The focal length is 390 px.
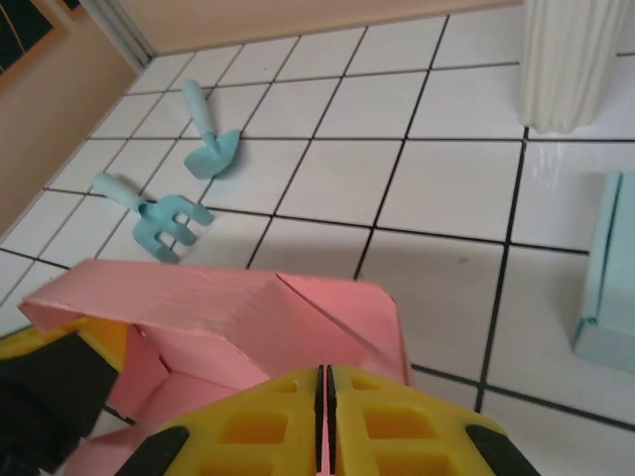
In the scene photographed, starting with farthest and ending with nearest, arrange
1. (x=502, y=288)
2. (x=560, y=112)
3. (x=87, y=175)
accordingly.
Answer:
(x=87, y=175), (x=560, y=112), (x=502, y=288)

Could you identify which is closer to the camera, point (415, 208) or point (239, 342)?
point (239, 342)

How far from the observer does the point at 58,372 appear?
19.6cm

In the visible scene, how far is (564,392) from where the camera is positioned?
0.21 m

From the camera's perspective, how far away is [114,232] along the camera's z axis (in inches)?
17.30

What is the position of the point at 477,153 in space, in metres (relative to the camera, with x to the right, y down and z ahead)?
(0.133, -0.074, 0.323)

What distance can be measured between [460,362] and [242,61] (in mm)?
500

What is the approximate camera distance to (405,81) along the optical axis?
0.41 metres

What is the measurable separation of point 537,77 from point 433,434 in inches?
11.59

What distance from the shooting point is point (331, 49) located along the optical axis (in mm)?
492

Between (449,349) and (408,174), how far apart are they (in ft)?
0.51

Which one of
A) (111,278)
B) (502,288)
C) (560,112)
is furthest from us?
(560,112)

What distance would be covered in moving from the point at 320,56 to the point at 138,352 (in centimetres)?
40.7

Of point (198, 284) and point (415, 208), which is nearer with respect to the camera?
point (198, 284)

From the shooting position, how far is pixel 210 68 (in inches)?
22.92

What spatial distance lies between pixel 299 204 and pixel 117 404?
0.691ft

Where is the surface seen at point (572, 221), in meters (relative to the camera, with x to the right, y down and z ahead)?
(0.174, -0.014, 0.264)

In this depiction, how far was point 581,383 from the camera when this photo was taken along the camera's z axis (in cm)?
21.3

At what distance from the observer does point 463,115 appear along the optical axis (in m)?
0.35

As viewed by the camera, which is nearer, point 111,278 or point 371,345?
point 371,345

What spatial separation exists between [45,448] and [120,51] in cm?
71.1

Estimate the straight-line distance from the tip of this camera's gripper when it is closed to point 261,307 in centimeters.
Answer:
5.1

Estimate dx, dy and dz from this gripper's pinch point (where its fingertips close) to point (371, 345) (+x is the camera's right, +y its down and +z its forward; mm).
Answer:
(19, 5, 57)

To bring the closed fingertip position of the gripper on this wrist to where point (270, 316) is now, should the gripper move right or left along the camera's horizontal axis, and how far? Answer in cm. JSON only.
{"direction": "left", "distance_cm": 1.9}

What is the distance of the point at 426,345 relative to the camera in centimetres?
25.3

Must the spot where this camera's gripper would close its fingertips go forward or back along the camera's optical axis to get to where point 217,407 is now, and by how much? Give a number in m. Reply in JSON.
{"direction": "back", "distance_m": 0.023}

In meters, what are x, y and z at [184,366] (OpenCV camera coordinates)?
(-0.091, 0.085, 0.266)
